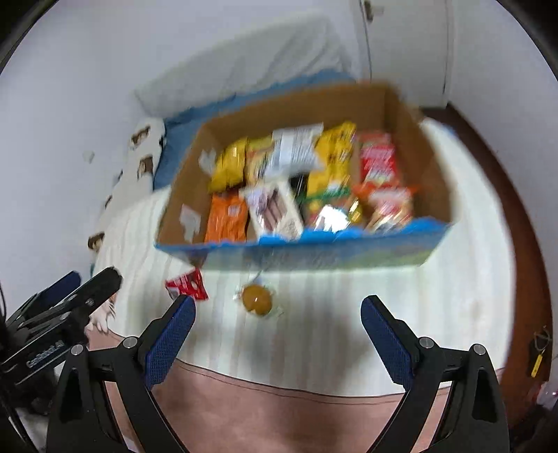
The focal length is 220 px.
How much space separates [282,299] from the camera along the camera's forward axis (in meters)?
0.285

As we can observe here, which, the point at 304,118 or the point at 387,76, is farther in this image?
the point at 387,76

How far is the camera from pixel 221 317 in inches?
11.77

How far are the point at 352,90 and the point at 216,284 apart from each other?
37.4 centimetres

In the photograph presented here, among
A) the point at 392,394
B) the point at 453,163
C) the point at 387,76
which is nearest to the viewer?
the point at 392,394

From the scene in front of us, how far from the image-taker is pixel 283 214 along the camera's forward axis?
0.293m

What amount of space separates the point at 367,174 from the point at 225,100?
1337mm

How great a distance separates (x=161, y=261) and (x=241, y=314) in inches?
7.86

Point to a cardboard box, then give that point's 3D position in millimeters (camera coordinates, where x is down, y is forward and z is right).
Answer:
[415,115], at (-154, 194, 166)

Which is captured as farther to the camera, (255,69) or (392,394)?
(255,69)

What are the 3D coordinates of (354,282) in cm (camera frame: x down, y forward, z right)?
(5.6, 26.3, 9.4)

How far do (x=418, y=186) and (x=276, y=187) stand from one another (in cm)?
19.7

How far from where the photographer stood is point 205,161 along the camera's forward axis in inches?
13.84

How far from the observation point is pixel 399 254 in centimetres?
20.4

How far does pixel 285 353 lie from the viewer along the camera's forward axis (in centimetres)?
25.7

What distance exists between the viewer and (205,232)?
1.162 ft

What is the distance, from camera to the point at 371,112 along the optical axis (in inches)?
11.32

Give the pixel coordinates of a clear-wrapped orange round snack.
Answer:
[257,299]

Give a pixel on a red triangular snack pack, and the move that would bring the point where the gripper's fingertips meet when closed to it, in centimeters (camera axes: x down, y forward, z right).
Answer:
(186, 283), offset (3.3, 18.1, -15.0)

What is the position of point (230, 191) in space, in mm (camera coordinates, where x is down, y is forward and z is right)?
(-84, 364, -89)
